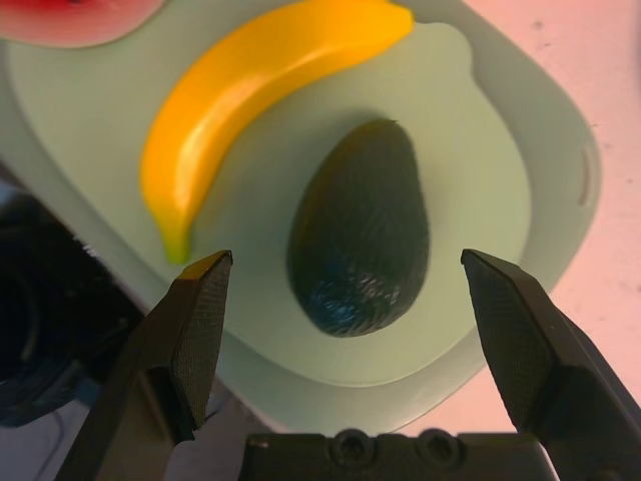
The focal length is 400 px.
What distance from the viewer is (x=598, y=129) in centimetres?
18.9

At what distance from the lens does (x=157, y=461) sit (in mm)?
78

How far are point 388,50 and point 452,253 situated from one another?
4.26 inches

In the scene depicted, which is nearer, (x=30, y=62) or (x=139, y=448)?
(x=139, y=448)

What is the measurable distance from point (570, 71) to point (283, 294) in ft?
0.59

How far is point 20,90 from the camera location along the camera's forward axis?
227 millimetres

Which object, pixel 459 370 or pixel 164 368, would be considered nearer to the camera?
pixel 164 368

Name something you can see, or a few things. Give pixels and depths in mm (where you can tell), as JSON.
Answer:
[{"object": "avocado", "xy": [359, 229]}, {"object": "green mat", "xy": [576, 190], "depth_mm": 189}]

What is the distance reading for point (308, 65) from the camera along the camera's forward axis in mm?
188

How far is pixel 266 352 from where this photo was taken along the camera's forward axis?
0.20 meters

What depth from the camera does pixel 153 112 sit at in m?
0.22

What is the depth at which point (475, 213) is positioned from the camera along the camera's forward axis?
0.20 m

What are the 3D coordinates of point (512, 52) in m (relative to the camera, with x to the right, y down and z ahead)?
(0.099, -0.093, 0.195)

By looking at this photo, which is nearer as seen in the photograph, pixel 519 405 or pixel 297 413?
pixel 519 405

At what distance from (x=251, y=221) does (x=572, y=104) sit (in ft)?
0.56

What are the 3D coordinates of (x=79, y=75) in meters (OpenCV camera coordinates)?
(-0.133, -0.093, 0.222)

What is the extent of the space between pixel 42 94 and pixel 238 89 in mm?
128

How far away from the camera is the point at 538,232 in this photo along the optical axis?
19.1 centimetres
